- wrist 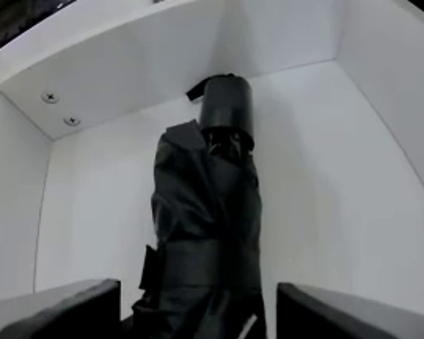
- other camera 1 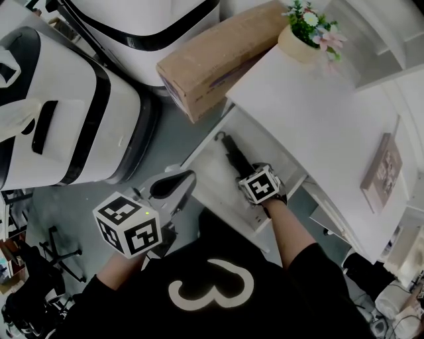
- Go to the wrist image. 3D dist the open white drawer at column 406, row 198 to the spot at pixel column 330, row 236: 7 cm
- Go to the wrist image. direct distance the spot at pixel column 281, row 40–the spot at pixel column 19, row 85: 22 cm
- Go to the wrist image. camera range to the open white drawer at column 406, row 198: 15 cm
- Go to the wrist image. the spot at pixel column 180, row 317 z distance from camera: 9 cm
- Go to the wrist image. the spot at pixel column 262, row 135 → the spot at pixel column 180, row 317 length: 14 cm
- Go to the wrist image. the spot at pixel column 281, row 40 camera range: 18 cm
